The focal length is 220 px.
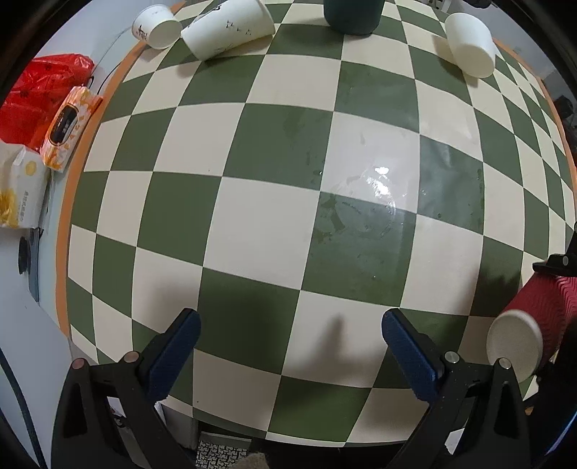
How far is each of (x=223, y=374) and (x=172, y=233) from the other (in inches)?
5.33

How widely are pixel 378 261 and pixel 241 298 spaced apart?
0.111 meters

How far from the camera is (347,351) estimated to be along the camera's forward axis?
0.162m

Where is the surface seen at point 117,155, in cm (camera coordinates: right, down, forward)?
(-21.0, -10.9, 19.1)

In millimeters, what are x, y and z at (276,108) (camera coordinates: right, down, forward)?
(-13, -124, 173)

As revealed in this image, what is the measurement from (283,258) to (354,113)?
0.141 meters

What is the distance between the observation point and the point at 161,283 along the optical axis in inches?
7.03

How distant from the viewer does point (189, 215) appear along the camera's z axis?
177 millimetres

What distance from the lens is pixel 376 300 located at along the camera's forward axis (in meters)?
0.161

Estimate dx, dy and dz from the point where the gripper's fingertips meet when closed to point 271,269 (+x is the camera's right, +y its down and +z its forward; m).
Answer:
(-0.014, -0.017, 0.039)

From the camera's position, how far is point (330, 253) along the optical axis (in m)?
0.165

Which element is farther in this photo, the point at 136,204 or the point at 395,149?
the point at 136,204

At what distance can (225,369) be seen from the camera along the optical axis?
0.559 ft

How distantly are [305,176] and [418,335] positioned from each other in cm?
13.6

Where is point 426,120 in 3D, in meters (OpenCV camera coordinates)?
(0.131, -0.121, 0.159)

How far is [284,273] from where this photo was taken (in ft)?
0.552

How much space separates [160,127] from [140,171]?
5.3 centimetres

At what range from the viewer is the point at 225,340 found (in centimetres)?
17.1

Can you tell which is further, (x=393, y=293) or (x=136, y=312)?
(x=136, y=312)

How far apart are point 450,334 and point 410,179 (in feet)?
0.475

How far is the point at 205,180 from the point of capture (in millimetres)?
177

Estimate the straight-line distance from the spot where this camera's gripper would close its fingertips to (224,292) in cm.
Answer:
6.8

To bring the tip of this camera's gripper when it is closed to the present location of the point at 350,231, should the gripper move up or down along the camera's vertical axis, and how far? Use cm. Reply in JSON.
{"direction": "up", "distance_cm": 4.6}

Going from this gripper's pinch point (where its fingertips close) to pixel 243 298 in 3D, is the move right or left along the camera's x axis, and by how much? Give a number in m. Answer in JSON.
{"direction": "left", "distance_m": 0.037}
